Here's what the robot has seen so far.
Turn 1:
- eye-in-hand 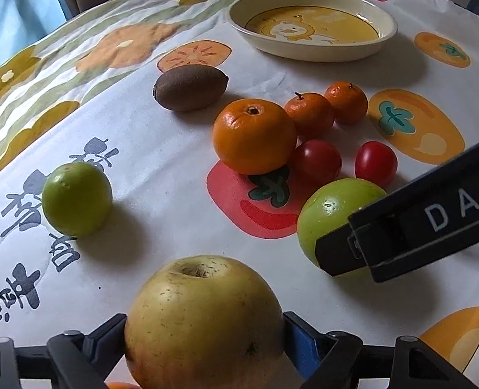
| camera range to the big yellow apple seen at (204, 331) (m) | 0.10 |
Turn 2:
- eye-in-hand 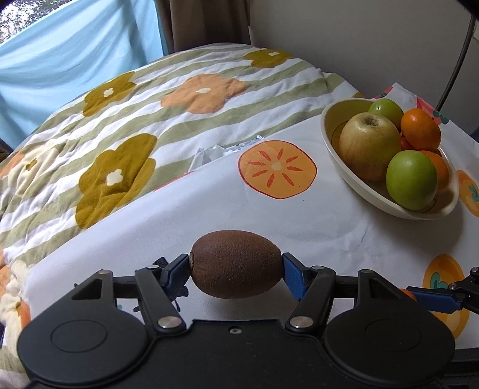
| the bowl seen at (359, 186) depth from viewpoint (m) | 0.18 |
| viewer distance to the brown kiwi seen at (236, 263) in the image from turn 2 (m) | 0.13 |
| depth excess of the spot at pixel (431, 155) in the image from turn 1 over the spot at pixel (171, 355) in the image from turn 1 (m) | 0.13 |
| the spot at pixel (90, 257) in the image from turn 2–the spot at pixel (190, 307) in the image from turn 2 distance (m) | 0.12 |
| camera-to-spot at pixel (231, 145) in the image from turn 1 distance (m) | 0.21 |
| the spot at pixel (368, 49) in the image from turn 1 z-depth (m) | 0.28 |
